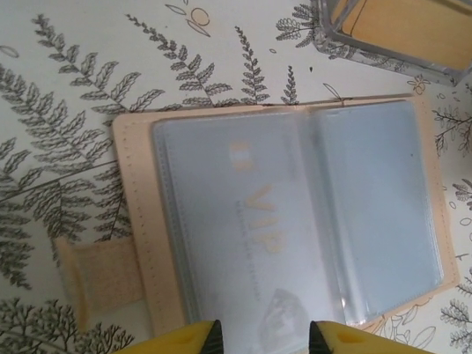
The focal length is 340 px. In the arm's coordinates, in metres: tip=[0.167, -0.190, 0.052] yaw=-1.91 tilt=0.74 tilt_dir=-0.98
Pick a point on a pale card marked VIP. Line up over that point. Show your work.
Pale card marked VIP: pixel (257, 210)
Spot straight below the gripper: (221, 316)
Error right in the picture ≈ 0.014 m
Error up in the picture ≈ 0.039 m
Picture right, in the arm's axes = (cos(yaw), sin(yaw)) = (cos(-1.91), sin(-1.91)) = (-0.333, -0.943)
Picture up, in the arm's axes = (-sin(yaw), cos(yaw)) = (0.943, -0.333)
Move = error right × picture right + error up × picture up = 0.014 × (-0.333, -0.943) + 0.039 × (0.943, -0.333) = (0.032, -0.026) m
Target = tip + move = (0.167, -0.190) + (0.032, -0.026) = (0.199, -0.216) m
Length of the move = √(0.032² + (-0.026)²) = 0.041 m
Already lined up (within 0.02 m)? 0.041 ≥ 0.02, so no
